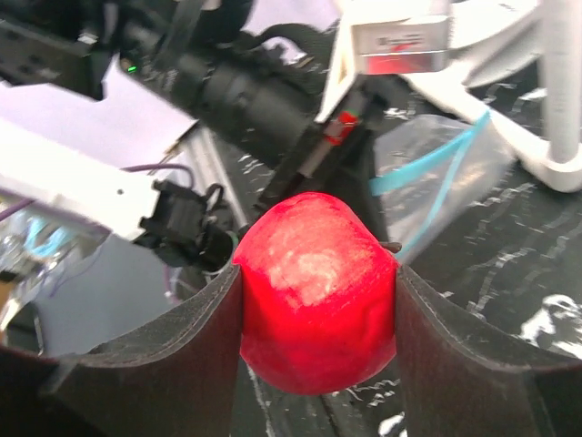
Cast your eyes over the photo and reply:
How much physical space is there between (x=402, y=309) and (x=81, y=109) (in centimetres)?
70.0

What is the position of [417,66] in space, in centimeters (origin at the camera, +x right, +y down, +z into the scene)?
(5.7, -6.8, 17.2)

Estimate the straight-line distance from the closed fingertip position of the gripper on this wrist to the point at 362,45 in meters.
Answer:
0.101

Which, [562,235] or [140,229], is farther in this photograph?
[140,229]

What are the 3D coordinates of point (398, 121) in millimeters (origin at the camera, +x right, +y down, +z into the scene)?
(139, -124, 496)

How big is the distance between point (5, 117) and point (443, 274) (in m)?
0.669

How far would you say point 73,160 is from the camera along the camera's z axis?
416mm

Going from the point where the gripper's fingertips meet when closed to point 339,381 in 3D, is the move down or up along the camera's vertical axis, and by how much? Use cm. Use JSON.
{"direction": "down", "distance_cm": 3.5}

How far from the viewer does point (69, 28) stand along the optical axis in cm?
20.0

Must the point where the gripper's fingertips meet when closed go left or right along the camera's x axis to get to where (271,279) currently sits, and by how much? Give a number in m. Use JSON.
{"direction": "left", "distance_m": 0.018}

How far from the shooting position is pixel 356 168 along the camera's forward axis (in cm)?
22.6

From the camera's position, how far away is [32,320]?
2.587 ft

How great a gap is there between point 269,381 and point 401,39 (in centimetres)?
14.7

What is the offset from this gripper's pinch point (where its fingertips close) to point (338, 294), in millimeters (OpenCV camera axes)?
(4, 4, -24)

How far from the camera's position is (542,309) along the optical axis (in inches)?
12.39

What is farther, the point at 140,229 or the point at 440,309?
the point at 140,229

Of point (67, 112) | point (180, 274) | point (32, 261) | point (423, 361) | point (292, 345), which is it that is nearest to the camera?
point (423, 361)

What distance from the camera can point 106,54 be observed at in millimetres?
212

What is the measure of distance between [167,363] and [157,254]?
426 millimetres

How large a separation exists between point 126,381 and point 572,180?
0.372 m

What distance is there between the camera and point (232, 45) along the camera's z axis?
21.1 centimetres

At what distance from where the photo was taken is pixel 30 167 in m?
0.393

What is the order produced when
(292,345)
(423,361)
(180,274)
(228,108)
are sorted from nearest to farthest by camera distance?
(423,361) < (292,345) < (228,108) < (180,274)

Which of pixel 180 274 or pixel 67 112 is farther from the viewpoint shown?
pixel 67 112

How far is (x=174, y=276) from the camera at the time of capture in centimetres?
61.6

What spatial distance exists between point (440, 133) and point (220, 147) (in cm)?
39.3

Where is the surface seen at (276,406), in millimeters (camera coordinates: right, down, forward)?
(-14, 201, 421)
